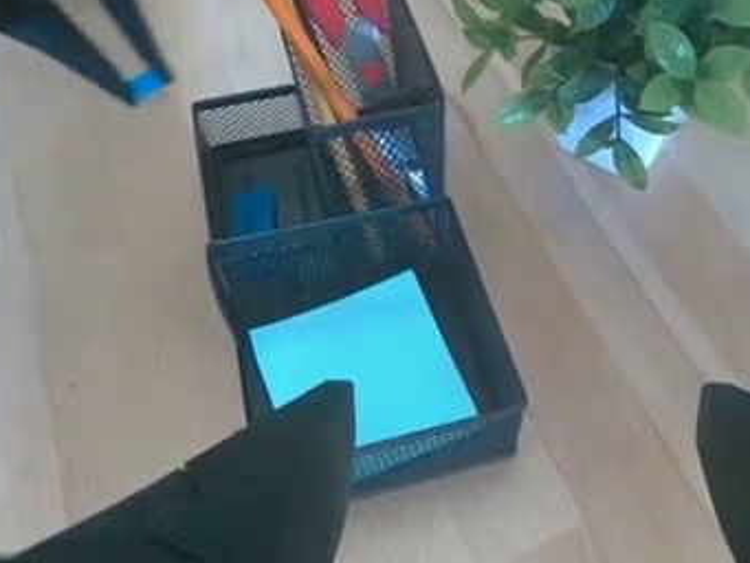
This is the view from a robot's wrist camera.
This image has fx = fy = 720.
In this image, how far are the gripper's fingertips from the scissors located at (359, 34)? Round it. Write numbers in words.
Twenty-three centimetres.

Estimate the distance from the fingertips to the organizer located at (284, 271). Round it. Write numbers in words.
Twenty-two centimetres.

